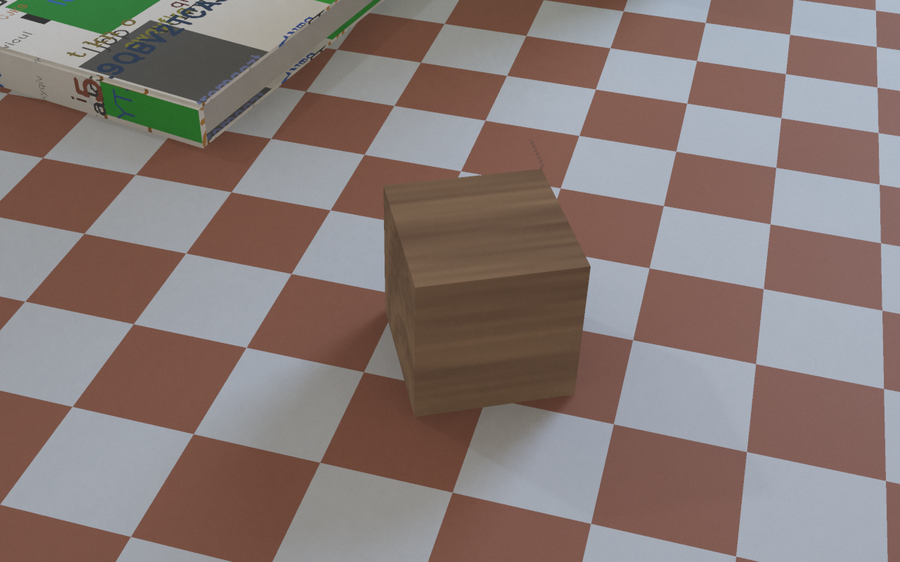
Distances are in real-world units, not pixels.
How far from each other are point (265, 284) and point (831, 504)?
120mm

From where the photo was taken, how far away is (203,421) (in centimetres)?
21.7

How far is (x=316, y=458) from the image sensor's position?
211mm

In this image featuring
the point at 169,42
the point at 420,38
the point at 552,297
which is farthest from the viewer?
the point at 420,38

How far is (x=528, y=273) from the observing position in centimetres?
20.3

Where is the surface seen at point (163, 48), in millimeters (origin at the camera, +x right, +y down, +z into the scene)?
(-74, -60, 303)

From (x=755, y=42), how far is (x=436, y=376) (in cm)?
17.7

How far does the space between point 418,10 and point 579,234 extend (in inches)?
4.58

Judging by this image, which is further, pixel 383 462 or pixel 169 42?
pixel 169 42

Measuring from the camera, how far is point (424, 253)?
20.7 cm

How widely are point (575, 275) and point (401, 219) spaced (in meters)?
0.034

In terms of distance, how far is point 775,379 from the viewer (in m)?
0.229

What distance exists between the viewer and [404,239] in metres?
0.210

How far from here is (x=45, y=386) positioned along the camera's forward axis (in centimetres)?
22.3

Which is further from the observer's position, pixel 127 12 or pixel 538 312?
pixel 127 12

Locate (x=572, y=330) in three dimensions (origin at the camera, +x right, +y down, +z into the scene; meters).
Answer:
(0.022, 0.009, 0.214)

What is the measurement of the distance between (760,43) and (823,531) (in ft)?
0.588

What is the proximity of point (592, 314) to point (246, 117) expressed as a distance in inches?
4.36

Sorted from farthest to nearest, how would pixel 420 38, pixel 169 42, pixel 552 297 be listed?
1. pixel 420 38
2. pixel 169 42
3. pixel 552 297

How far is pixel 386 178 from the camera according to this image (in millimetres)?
280

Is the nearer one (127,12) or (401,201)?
(401,201)

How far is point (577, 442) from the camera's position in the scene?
0.215 metres

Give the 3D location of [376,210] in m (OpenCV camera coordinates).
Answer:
(-0.017, -0.016, 0.270)
